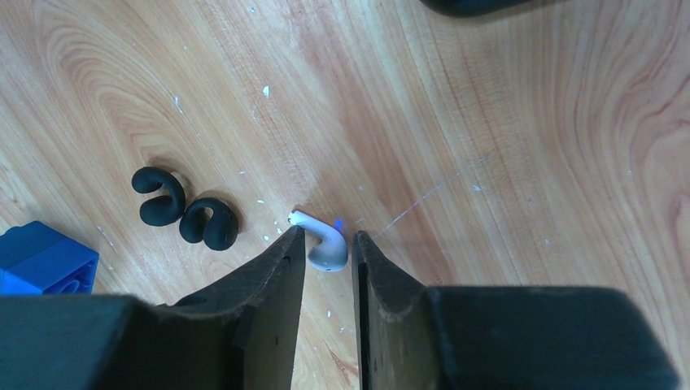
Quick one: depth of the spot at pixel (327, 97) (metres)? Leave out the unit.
0.131
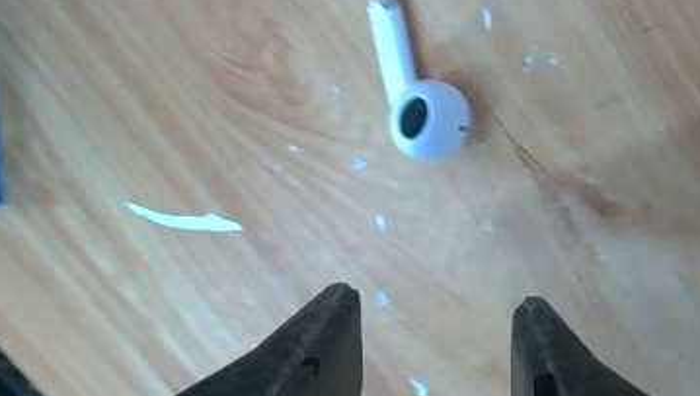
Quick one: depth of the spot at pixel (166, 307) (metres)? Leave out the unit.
0.237
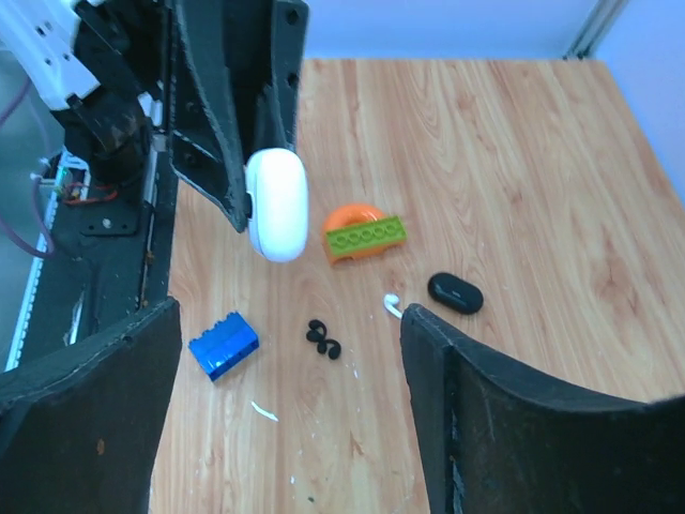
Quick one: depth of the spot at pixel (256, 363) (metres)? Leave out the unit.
0.499
